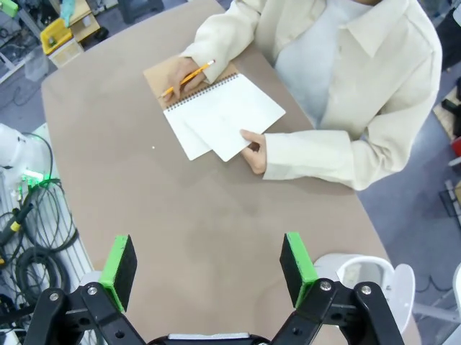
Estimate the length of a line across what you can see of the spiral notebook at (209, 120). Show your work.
Real size ≈ 22.6 cm
Edge pixels: (178, 138), (263, 92)
Size in the image = √((263 - 178)² + (138 - 92)²) = 97 px
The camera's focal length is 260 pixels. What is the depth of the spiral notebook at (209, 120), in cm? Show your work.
Depth = focal length × real size / size in the image = 260 × 22.6 / 97 = 60.6 cm
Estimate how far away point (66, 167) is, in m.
0.556
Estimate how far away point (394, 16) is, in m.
0.312
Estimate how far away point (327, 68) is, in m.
0.491
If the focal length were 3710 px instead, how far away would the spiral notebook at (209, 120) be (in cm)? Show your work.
Depth = focal length × real size / size in the image = 3710 × 22.6 / 97 = 864.4 cm
